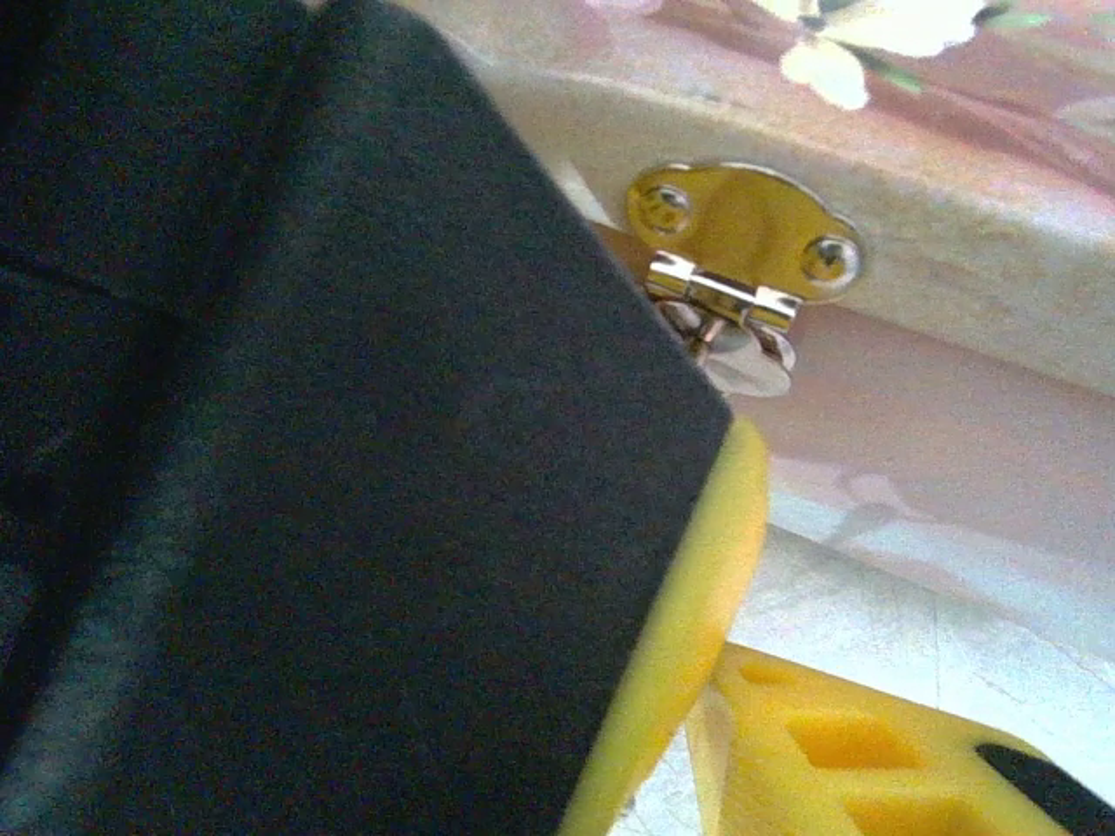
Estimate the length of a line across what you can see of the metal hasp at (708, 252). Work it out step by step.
Physical size ≈ 2.1 cm
Endpoints: (628, 202), (797, 309)
Size in pixels = √((797 − 628)² + (309 − 202)²) = 200 px
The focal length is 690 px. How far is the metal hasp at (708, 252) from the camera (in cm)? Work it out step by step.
Distance from the camera = focal length × physical size ÷ size in pixels = 690 × 2.1 ÷ 200 = 7.2 cm
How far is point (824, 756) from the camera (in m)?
0.07
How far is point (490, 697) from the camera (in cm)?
4.2
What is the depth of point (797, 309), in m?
0.07
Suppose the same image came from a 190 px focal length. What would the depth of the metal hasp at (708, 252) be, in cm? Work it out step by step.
Distance from the camera = focal length × physical size ÷ size in pixels = 190 × 2.1 ÷ 200 = 2.0 cm
